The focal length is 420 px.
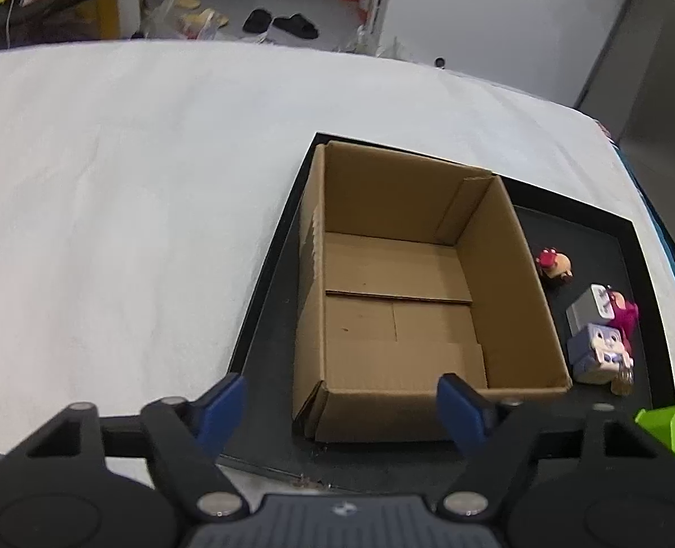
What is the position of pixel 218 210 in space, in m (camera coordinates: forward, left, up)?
(0.403, 0.117, 0.063)

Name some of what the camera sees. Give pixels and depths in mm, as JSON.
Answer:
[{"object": "empty box", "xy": [405, 294], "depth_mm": 356}]

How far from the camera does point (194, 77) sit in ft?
1.86

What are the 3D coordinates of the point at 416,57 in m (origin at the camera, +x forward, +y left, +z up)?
(1.493, -0.308, 0.855)

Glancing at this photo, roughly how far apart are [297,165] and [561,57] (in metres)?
1.53

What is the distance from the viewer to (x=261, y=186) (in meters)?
0.43

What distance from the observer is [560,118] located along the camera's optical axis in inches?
25.44

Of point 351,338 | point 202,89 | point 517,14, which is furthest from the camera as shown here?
point 517,14

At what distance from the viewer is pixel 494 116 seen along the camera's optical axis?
1.994ft

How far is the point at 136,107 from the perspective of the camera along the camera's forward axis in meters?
0.50

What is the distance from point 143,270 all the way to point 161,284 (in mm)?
25

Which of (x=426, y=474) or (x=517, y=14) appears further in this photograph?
(x=517, y=14)

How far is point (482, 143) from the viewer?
21.92 inches

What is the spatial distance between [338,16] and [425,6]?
0.75m

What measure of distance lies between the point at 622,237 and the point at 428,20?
4.221 ft

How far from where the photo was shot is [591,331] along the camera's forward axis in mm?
332

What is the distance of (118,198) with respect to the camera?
396 millimetres

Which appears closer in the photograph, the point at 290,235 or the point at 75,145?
the point at 290,235
